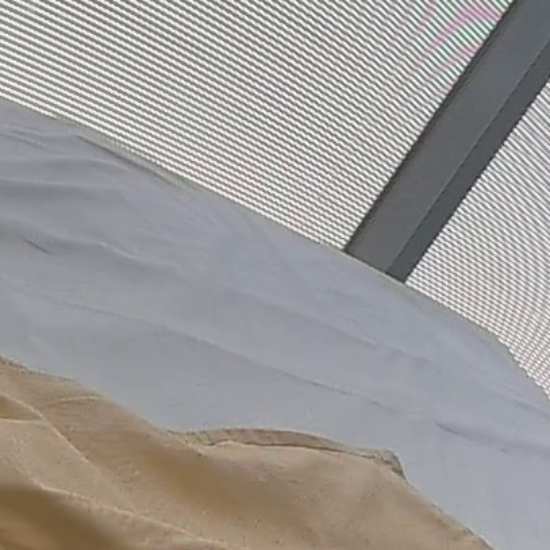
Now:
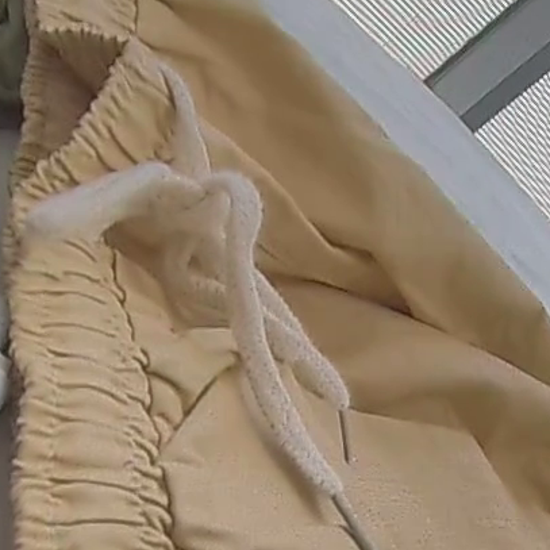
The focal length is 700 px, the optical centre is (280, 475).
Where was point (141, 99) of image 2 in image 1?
out of view
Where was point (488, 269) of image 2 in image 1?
out of view
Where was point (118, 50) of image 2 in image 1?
out of view
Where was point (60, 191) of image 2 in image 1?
out of view
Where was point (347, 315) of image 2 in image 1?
out of view
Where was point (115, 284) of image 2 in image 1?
out of view
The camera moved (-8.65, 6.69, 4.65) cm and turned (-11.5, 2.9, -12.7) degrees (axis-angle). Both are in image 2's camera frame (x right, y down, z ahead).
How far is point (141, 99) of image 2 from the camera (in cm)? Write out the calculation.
Match in image 1: out of view, so can't triangulate
Depth ~ 14.3 cm
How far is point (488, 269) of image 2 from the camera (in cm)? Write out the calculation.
Match in image 1: out of view, so can't triangulate
Depth ~ 25.7 cm
